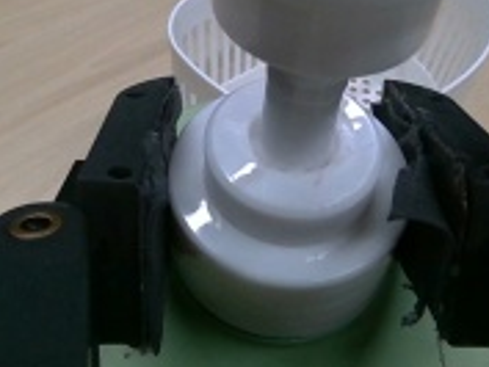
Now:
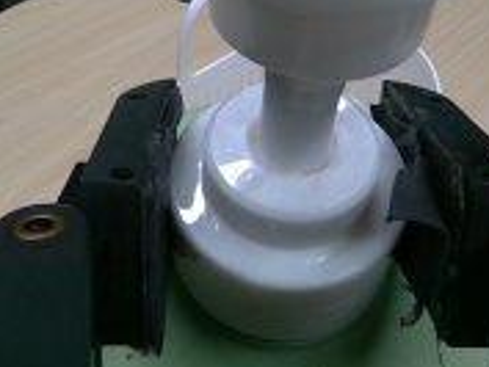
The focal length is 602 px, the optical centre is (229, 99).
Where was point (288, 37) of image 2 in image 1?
on the gripper
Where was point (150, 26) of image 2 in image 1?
out of view
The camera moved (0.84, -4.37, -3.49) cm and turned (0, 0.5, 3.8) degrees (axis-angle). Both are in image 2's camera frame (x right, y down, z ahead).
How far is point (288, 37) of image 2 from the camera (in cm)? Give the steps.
Match in image 1: it moves with the camera, so can't triangulate
Depth: about 6.2 cm
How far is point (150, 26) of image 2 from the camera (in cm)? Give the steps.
Match in image 1: out of view, so can't triangulate
Depth: about 50.7 cm
